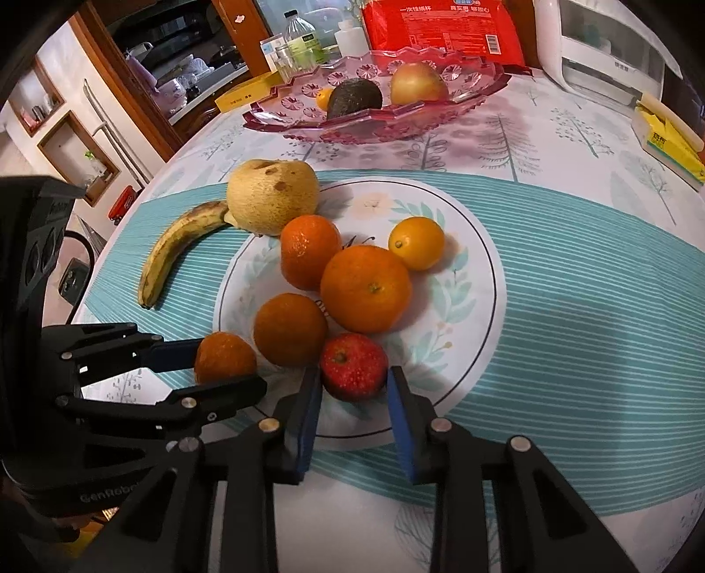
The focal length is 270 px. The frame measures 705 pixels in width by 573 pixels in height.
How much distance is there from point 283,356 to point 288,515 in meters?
0.092

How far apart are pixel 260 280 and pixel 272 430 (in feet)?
0.442

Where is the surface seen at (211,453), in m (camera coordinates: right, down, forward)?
(-0.044, 0.047, 0.066)

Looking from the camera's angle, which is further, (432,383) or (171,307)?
(171,307)

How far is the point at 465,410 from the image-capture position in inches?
4.65

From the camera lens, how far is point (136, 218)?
0.360 metres

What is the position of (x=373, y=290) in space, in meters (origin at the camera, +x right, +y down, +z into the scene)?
(0.009, -0.006, 0.121)

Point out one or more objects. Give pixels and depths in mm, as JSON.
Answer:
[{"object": "small red apple", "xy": [353, 366], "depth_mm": 114}]

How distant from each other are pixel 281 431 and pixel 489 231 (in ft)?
0.548

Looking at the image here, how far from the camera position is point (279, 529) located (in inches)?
4.26

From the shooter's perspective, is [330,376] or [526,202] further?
[526,202]

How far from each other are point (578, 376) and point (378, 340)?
0.119 metres

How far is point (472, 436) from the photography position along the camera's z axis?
0.228ft

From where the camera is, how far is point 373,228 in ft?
0.607

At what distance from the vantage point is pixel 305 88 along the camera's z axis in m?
0.269

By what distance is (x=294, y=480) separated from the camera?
66 millimetres

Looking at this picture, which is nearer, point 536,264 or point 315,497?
point 315,497

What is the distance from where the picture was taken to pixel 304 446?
0.076 m
